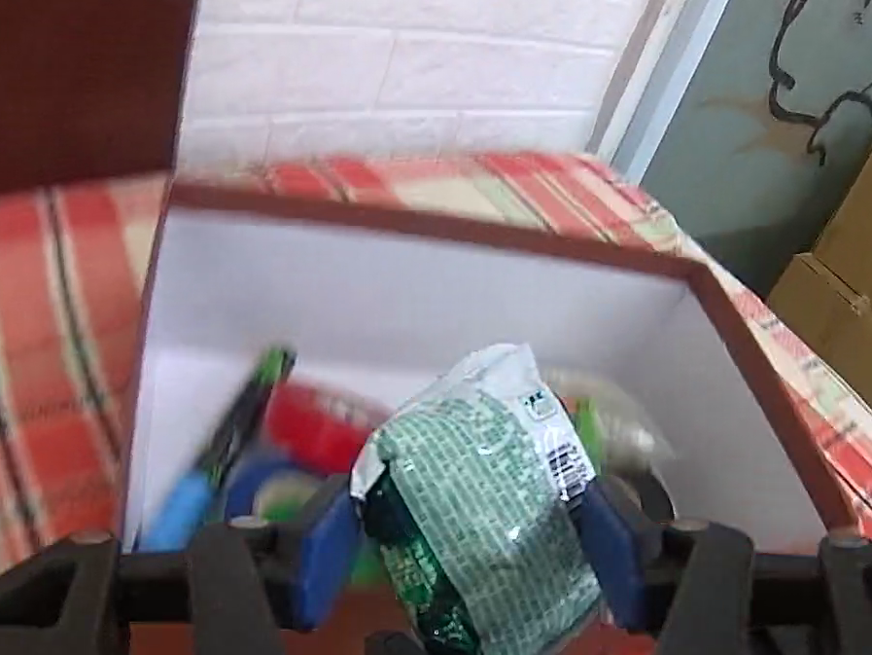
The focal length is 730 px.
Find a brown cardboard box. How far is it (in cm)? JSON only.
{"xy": [826, 313], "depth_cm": 121.1}
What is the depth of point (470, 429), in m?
0.143
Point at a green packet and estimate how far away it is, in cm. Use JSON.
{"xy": [465, 489], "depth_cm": 13.6}
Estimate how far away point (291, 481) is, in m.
0.275
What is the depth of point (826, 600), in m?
0.080
